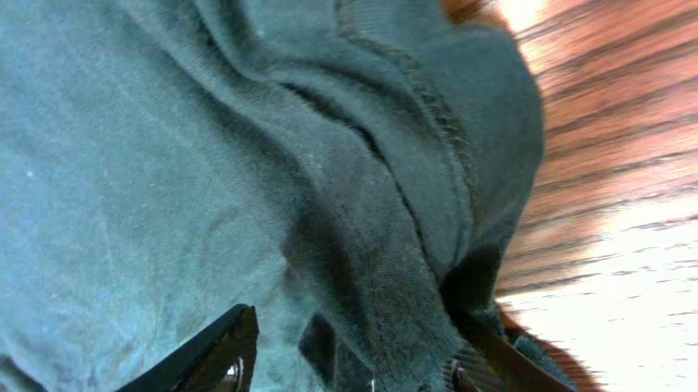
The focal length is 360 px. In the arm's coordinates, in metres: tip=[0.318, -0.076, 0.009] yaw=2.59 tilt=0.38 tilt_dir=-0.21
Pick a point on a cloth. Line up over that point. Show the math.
Cloth: pixel (269, 152)
Going straight down, the gripper lands at: (363, 284)
Offset right in the image: about -0.026 m
Offset up in the image: about 0.040 m
Image right, in the arm's axes = (cos(yaw), sin(yaw)) = (cos(2.59), sin(2.59)) = (-0.852, 0.524)
Image up, in the arm's axes = (-sin(yaw), cos(yaw)) = (-0.524, -0.852)
Move = offset right * image right + offset up * image up = -0.026 * (-0.852, 0.524) + 0.040 * (-0.524, -0.852) = (0.001, -0.048) m
Target = tip + move = (0.318, -0.076) + (0.001, -0.048) = (0.319, -0.124) m
Length of the move = sqrt(0.001^2 + (-0.048)^2) = 0.048 m
Already lined up (within 0.02 m)? 0.048 >= 0.02, so no
